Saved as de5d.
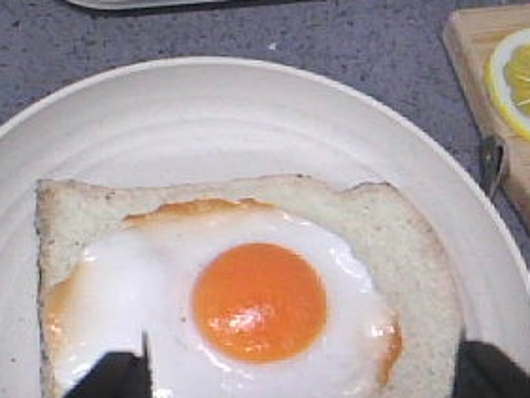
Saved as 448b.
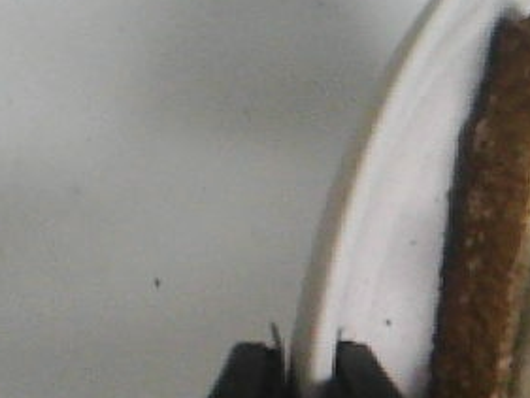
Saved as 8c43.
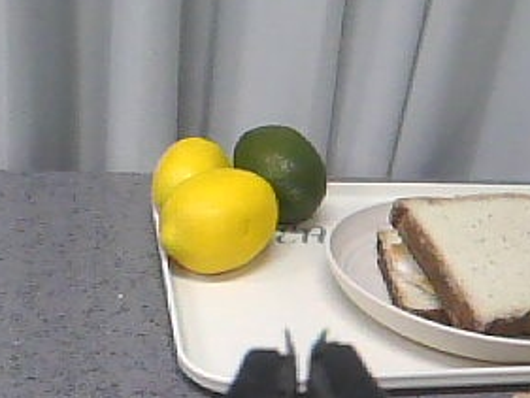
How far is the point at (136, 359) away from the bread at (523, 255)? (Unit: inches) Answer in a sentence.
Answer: I get 9.0 inches.
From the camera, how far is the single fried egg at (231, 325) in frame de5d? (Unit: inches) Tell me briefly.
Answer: 10.9 inches from the camera.
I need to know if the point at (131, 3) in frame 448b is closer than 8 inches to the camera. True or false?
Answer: false
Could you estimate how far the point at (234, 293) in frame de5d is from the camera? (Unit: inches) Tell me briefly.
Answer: 11.1 inches from the camera.
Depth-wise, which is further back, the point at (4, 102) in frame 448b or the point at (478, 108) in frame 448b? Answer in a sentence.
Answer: The point at (4, 102) in frame 448b is more distant.
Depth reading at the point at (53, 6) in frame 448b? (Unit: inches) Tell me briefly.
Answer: Roughly 9.6 inches from the viewpoint.
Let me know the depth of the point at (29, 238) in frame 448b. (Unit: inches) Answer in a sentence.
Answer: I'd say 9.0 inches.
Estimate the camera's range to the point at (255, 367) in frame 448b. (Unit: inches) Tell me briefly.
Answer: Looks like 4.5 inches.
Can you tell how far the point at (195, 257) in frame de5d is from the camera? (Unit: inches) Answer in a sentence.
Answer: The point at (195, 257) in frame de5d sits about 11.3 inches away.
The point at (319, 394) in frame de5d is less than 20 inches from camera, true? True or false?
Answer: true
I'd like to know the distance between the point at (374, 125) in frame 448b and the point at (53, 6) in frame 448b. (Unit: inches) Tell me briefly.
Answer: Somewhere around 5.8 inches.
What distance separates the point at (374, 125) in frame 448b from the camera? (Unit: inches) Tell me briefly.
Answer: 4.7 inches or so.
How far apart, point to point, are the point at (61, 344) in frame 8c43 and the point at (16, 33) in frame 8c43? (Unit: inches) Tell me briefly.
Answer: 11.3 inches
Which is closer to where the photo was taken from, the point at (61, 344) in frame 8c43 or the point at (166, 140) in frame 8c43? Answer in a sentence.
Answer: The point at (61, 344) in frame 8c43 is closest.
